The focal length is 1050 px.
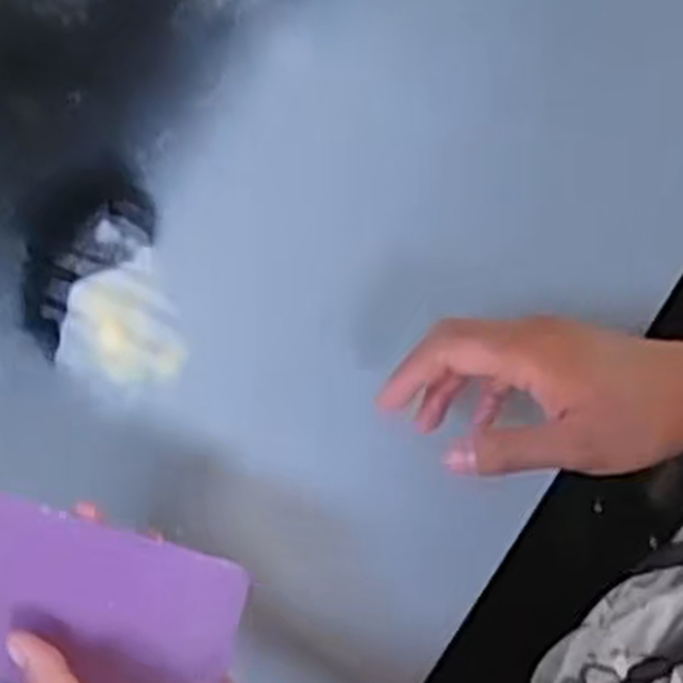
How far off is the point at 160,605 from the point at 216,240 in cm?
26.9

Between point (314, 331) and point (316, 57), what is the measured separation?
17.8 centimetres

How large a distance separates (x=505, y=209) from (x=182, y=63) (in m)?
0.22

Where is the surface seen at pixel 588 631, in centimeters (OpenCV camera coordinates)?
(11.9, 14.0, 49.8)

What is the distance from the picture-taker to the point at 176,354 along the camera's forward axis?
62.3cm

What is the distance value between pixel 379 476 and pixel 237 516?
3.44 inches

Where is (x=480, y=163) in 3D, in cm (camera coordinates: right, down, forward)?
(8.8, -11.1, 71.4)

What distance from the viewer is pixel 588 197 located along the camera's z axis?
0.71 meters

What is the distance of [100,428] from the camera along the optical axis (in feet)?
1.99

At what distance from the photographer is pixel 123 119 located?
26.24 inches

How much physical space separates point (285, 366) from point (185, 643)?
0.22 metres

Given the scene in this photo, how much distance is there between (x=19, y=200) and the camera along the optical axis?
2.164 feet

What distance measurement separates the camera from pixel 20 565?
1.477 ft

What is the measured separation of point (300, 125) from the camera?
0.69 meters

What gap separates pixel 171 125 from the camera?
67.1cm

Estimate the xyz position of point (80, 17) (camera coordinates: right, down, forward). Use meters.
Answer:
(-0.170, -0.206, 0.711)

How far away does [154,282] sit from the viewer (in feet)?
2.10

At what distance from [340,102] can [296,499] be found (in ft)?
0.85
